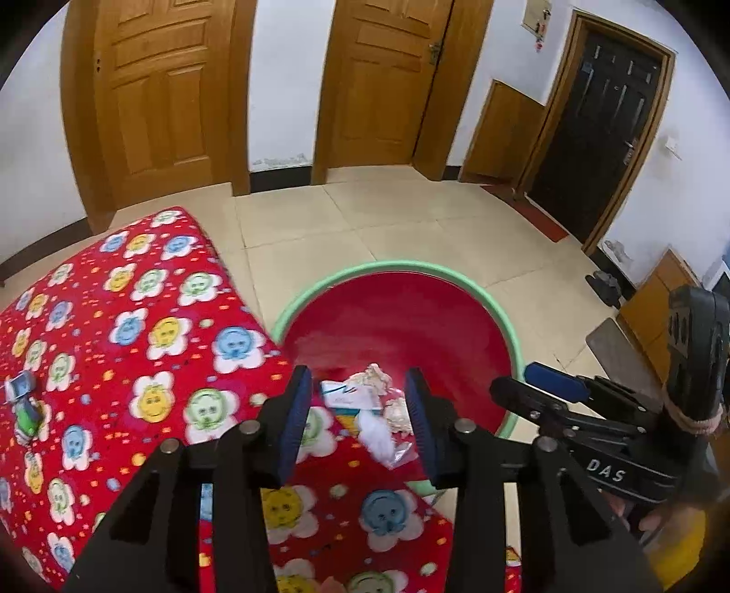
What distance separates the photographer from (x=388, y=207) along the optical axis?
4.823 ft

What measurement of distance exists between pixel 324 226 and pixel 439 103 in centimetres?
126.9

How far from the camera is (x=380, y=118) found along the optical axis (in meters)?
1.57

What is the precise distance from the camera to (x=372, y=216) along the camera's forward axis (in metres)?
1.38

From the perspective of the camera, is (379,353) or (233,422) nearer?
(233,422)

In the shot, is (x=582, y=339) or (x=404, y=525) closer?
(x=404, y=525)

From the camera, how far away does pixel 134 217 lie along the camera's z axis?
110.9cm

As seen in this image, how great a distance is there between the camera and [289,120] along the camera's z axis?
1157 millimetres

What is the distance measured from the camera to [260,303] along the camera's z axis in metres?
0.91

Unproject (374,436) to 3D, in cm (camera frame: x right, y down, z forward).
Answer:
(1.8, 19.2, 36.8)

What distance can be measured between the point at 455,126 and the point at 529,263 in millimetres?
1023

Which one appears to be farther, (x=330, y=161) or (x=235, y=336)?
(x=330, y=161)

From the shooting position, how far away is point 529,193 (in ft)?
6.99

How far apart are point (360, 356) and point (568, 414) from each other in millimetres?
337

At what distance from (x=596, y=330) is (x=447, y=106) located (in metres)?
1.67

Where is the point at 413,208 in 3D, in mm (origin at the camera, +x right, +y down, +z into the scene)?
(293, -529, 1515)

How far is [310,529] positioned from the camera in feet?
0.37
